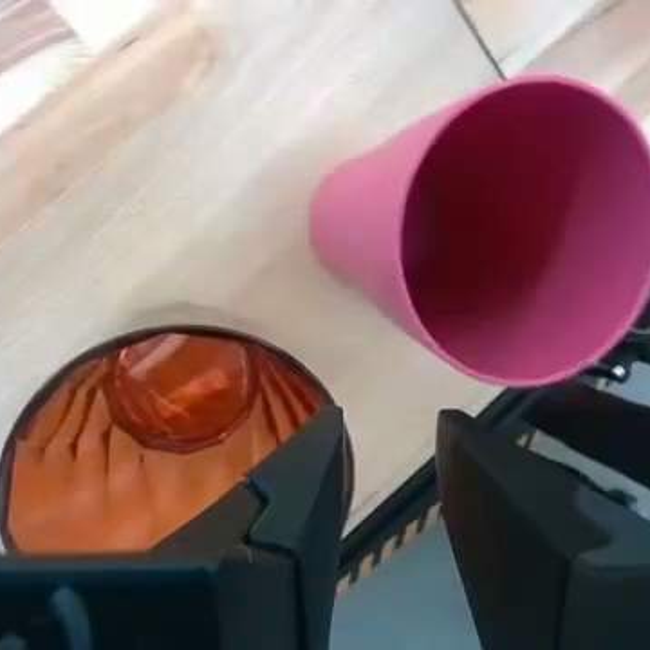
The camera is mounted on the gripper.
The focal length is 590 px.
Say the move that gets the fingers lined up with the cup at x=488, y=219. Depth aside, aligning with the cup at x=488, y=219 needs a move of 45 millimeters right and 20 millimeters up.
How far ahead of the fingertips, in the direction they point, is the cup at x=488, y=219? Measured along the approach axis, the fingertips are short of the cup at x=488, y=219 by 123 millimeters.
